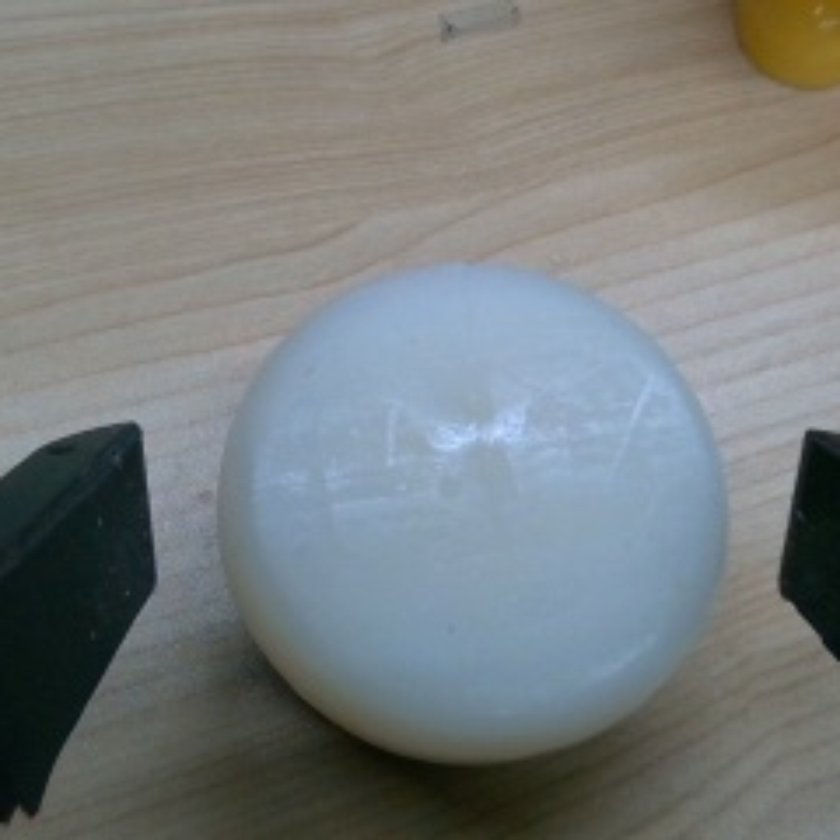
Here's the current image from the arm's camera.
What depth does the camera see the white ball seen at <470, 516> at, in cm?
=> 8.9 centimetres
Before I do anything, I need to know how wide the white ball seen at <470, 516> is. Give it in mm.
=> 62 millimetres
